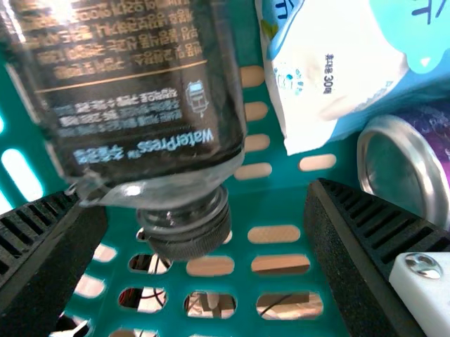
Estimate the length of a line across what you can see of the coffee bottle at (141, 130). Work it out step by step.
Physical span ~ 6.0 cm
Opposite edges: (41, 130), (245, 130)
Span in pixels = 245 - 41 = 204 px
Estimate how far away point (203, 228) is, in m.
0.109
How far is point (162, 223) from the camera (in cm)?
10.4
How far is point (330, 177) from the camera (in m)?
0.162
